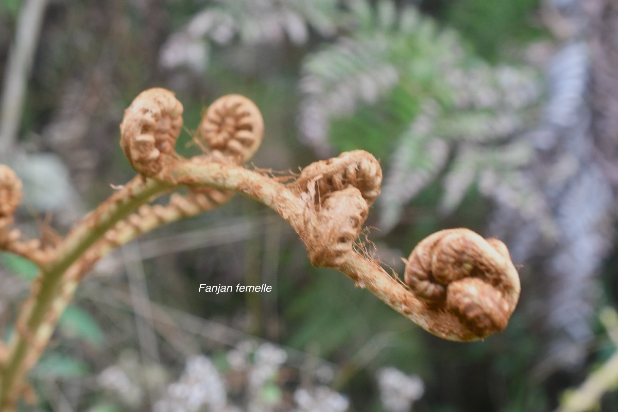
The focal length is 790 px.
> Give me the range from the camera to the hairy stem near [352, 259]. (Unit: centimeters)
20.3 cm
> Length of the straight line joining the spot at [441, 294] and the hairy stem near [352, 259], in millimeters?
25 mm
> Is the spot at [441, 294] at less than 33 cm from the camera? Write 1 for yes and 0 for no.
1
